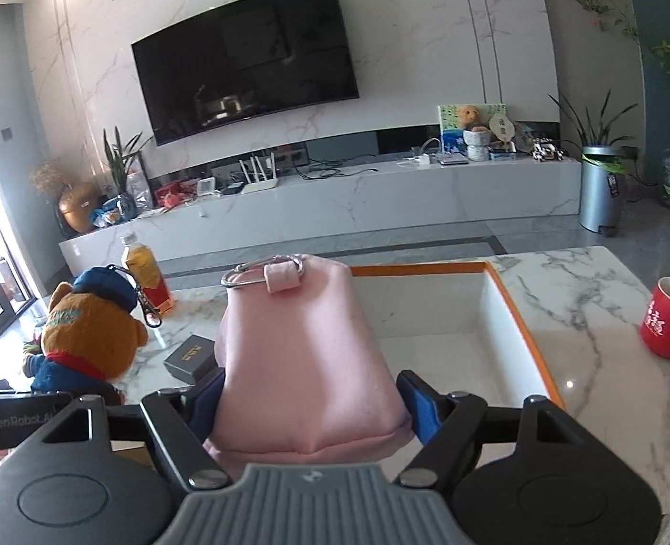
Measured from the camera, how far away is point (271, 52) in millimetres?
1596

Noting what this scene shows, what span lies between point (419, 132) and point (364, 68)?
18.62 inches

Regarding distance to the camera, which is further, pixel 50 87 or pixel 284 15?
pixel 50 87

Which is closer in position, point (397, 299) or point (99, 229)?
point (397, 299)

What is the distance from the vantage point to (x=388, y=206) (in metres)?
1.806

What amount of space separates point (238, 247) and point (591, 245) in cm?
189.1

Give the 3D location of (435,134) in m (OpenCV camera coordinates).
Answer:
(0.574, -0.781, 1.869)

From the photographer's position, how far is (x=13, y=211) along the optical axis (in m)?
1.747

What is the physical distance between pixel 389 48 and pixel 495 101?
25.56 inches

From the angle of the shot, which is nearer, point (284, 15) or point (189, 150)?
point (284, 15)

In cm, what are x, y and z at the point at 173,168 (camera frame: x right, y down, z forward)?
(-100.7, -67.1, 203.3)

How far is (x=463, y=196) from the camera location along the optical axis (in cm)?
173.6

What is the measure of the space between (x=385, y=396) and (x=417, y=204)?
5.807 feet

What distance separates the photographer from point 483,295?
0.448 meters

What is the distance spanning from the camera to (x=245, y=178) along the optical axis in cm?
199.1

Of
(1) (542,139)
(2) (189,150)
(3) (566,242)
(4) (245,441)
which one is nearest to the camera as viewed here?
(4) (245,441)

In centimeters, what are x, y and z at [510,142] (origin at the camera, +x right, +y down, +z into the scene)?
(95.7, -70.8, 168.7)

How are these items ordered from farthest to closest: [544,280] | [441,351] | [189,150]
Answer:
[189,150]
[544,280]
[441,351]

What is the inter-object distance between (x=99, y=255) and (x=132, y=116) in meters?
0.969

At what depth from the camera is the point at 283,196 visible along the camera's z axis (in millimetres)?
1823

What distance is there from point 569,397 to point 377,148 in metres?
1.829

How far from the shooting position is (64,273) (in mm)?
2192

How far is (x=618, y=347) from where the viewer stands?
15.21 inches
